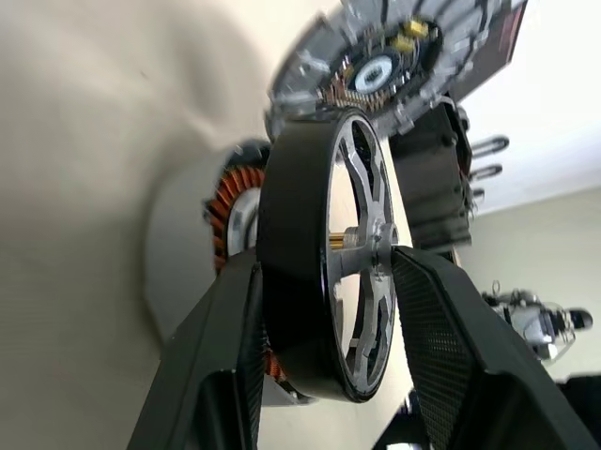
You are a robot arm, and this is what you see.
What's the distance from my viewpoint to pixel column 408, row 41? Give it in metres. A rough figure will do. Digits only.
0.15

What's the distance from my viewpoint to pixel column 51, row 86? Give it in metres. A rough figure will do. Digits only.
0.10

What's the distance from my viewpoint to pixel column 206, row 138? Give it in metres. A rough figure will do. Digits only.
0.16

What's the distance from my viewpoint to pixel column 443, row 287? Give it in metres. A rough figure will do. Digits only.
0.07

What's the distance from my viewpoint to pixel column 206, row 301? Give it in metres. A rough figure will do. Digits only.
0.07

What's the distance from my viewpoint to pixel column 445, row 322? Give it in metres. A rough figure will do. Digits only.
0.07

